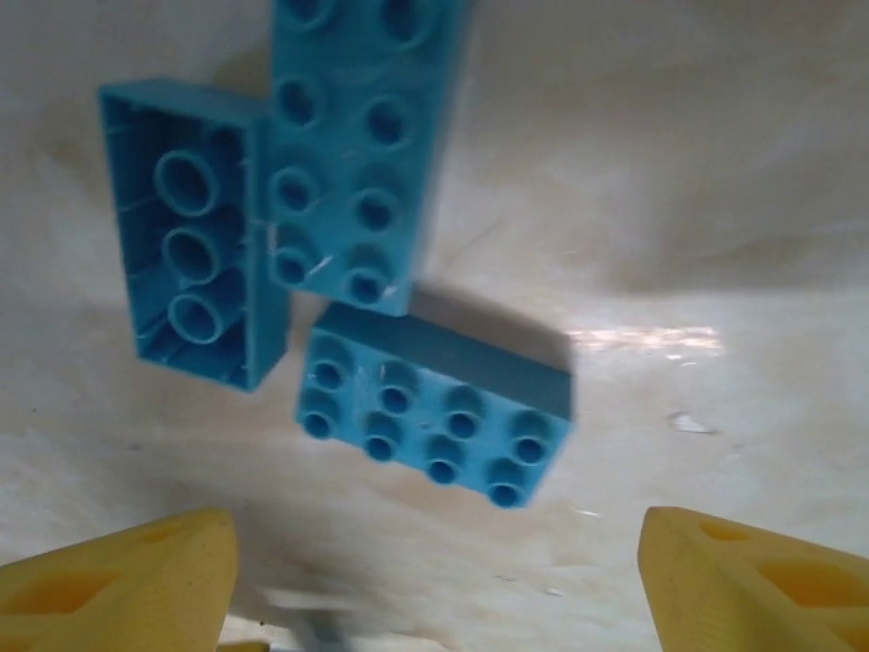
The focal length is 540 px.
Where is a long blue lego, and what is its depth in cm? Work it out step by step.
Position in the image: (444, 404)
Opposite edges: (307, 358), (559, 449)
Size in the image = sqrt((559 - 307)^2 + (449 - 358)^2) = 268 px
Actual size: about 6.1 cm
Distance from the camera = focal length * actual size / size in the image = 540 * 6.1 / 268 = 12.3 cm
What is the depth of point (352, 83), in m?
0.092
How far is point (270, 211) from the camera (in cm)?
10.6
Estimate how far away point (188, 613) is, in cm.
7.7
